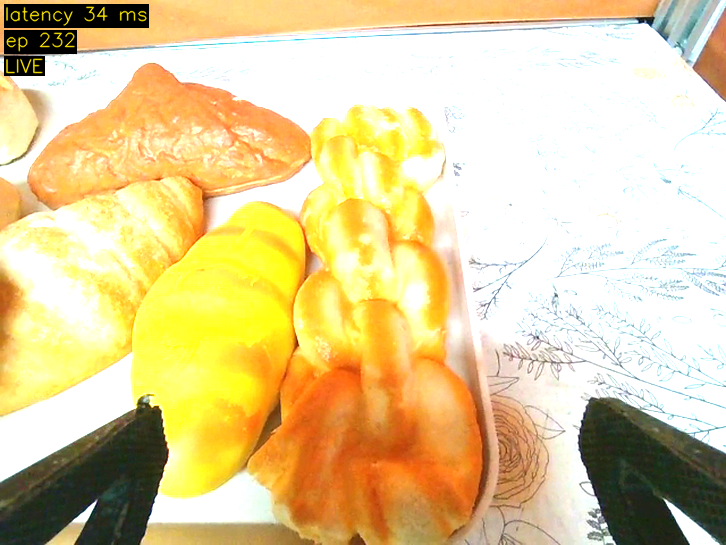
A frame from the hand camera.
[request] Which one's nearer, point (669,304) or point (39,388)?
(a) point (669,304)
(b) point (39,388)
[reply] b
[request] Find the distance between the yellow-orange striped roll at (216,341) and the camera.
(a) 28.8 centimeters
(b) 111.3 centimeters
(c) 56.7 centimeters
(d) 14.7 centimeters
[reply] d
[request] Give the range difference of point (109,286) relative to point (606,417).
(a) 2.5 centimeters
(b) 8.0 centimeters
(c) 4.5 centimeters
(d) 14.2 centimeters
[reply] b
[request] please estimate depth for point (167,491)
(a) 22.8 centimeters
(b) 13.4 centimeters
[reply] b
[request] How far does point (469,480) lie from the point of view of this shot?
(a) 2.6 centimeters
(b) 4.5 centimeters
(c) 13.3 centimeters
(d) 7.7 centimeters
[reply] c
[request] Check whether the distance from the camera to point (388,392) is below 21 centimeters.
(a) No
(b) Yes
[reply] b
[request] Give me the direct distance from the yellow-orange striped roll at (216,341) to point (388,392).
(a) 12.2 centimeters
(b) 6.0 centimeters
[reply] b
